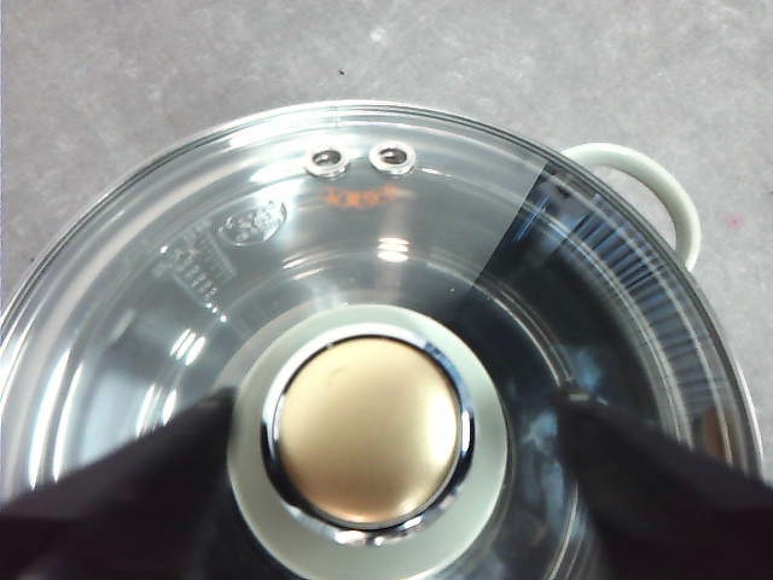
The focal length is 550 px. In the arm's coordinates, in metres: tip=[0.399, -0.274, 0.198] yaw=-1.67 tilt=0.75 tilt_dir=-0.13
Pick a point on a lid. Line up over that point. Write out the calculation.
Lid: pixel (364, 242)
Spot straight below the gripper: (395, 401)
Offset right in the image ~ -0.011 m
Offset up in the image ~ 0.076 m
Image right, in the arm's axes = (cos(yaw), sin(yaw)) = (cos(-1.67), sin(-1.67)) = (-0.099, -0.995)
Image up, in the arm's axes = (-sin(yaw), cos(yaw)) = (0.995, -0.099)
Move = offset right * image right + offset up * image up = -0.011 * (-0.099, -0.995) + 0.076 * (0.995, -0.099) = (0.077, 0.003) m
Goal = tip + move = (0.399, -0.274) + (0.077, 0.003) = (0.476, -0.271) m
Length of the move = sqrt(0.077**2 + 0.003**2) = 0.077 m
Lined up before moving (within 0.02 m)? 0.077 >= 0.02, so no
